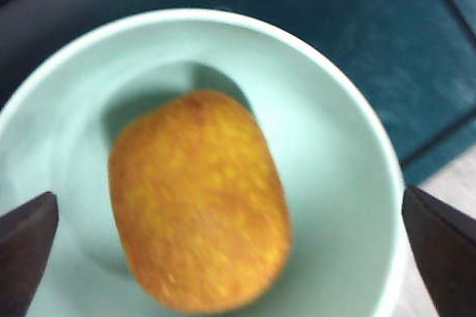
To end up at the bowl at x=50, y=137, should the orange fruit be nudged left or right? left
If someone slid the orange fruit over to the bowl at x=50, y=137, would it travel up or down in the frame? up
